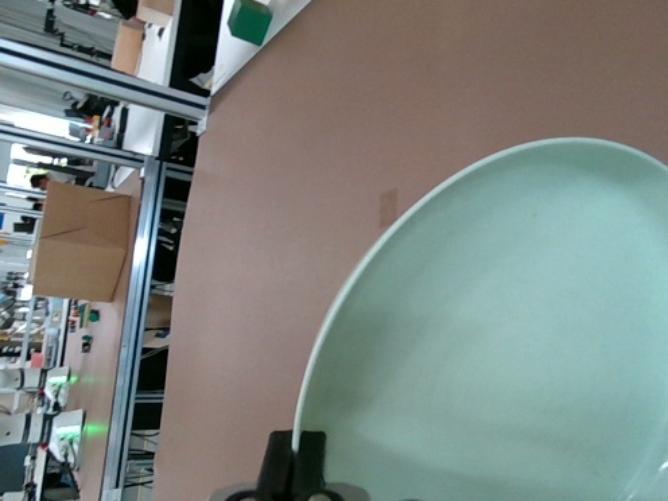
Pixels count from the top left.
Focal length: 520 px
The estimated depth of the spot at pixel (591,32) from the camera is 28 cm.
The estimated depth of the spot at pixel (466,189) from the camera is 15 cm.
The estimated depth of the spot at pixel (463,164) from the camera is 36 cm.
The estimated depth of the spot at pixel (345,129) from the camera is 51 cm.
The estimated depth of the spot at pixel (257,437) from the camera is 59 cm.
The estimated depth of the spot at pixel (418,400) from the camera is 17 cm.
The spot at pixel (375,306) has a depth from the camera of 15 cm.
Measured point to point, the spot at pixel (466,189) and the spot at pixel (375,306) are 4 cm apart.
